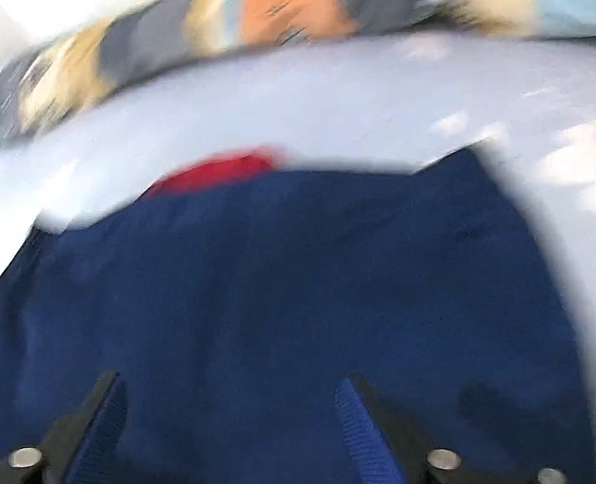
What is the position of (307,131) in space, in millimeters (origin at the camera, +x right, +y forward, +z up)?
(12, 408, 116)

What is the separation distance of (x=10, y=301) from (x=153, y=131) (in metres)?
0.308

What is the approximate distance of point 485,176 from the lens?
0.284 m

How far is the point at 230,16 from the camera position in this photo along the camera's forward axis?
0.575m

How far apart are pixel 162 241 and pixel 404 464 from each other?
0.287 m

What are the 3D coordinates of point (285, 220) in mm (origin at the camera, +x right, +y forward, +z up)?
(-9, 291, 16)

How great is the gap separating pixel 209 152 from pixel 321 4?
1.010 feet

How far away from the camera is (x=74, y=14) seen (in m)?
1.033

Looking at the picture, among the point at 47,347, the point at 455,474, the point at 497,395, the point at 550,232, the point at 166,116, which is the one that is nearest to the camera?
the point at 455,474

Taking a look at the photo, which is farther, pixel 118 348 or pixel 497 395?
pixel 118 348

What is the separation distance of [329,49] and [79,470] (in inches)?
22.44

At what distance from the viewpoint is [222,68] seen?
590 mm

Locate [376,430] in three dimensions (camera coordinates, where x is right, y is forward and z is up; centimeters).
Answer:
(2.0, 8.5, -4.3)

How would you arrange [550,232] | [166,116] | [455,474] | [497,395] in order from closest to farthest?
[455,474] < [497,395] < [550,232] < [166,116]

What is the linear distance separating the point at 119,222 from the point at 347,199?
22.1 cm

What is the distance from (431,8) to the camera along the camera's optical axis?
0.474 meters

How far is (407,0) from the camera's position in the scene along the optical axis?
0.475m

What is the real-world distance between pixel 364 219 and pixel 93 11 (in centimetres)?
127.5

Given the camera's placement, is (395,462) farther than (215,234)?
No

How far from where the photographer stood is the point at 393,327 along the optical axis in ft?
0.735

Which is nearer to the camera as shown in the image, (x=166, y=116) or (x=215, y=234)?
(x=215, y=234)

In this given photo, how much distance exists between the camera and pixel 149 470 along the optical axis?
7.68 inches

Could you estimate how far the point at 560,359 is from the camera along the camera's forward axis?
7.05 inches
